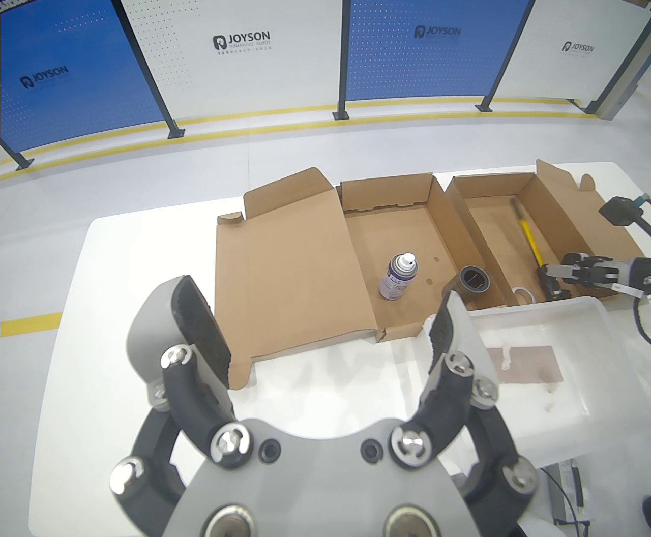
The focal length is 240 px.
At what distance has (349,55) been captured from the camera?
1.821 metres

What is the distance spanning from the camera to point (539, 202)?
1.730 feet

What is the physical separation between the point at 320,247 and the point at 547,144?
272.3 centimetres

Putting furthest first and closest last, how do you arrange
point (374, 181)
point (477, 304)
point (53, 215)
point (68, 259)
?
point (53, 215), point (68, 259), point (374, 181), point (477, 304)

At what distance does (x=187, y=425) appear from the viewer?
2.68 inches

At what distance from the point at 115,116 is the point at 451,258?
8.967ft

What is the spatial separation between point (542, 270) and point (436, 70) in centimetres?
241.1

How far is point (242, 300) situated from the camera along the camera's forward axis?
44.1 cm

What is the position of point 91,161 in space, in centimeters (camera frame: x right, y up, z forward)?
(-187.2, 95.4, 187.2)

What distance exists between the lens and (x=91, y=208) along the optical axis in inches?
64.01

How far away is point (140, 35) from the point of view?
148.1 centimetres

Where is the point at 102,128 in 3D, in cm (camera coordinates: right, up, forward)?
(-185.6, 127.9, 193.6)

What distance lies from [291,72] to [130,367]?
2320 mm

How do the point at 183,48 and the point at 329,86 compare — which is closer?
the point at 183,48

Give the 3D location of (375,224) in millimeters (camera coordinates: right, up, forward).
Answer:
(124, 119, 538)

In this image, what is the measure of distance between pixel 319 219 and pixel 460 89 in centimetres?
266.9

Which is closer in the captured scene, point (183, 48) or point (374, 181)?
point (374, 181)

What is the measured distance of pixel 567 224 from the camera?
471mm

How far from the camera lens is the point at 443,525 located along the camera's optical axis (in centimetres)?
4.8

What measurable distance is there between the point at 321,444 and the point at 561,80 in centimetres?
368.2

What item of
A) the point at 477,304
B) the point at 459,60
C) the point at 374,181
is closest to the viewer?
the point at 477,304

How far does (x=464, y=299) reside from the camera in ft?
1.346

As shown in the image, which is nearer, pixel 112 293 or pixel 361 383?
pixel 361 383
